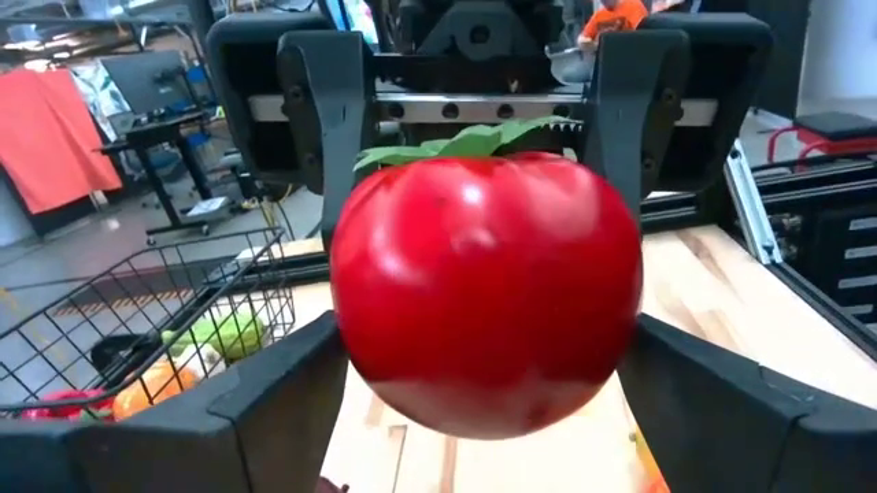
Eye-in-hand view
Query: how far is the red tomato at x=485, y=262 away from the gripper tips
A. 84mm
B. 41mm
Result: B
